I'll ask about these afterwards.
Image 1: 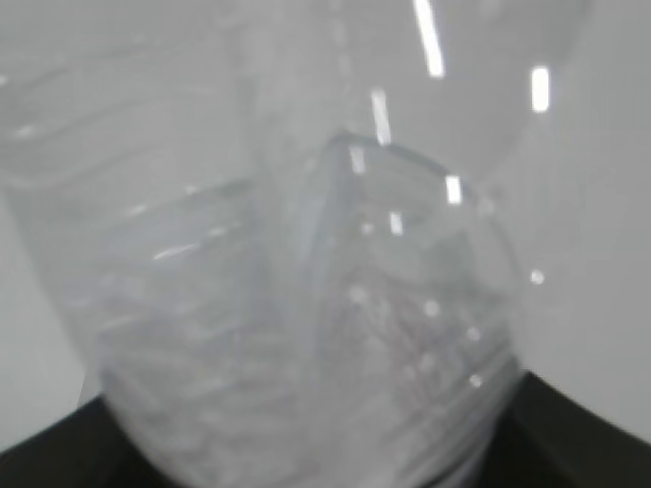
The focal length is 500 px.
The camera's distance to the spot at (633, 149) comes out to 243 millimetres.
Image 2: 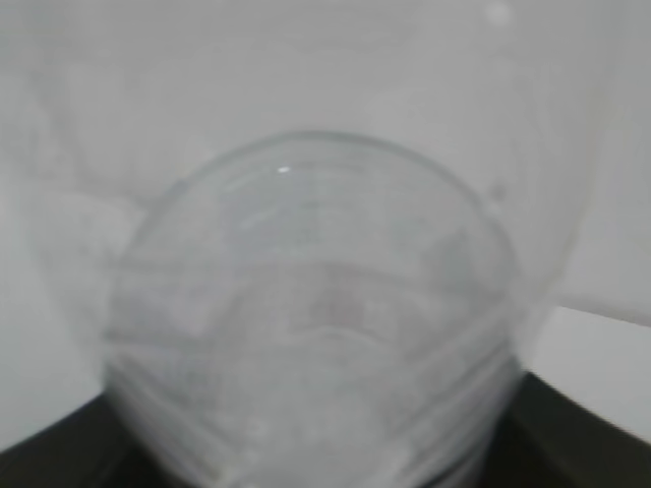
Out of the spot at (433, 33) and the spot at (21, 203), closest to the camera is the spot at (433, 33).
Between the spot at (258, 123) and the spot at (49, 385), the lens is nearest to the spot at (49, 385).
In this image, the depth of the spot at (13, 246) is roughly 378 millimetres.
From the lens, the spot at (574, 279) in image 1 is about 246 millimetres away.
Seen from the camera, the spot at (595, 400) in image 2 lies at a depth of 314 millimetres.
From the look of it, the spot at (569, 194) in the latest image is 355 millimetres from the camera.
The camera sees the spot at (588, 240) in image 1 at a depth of 246 millimetres.
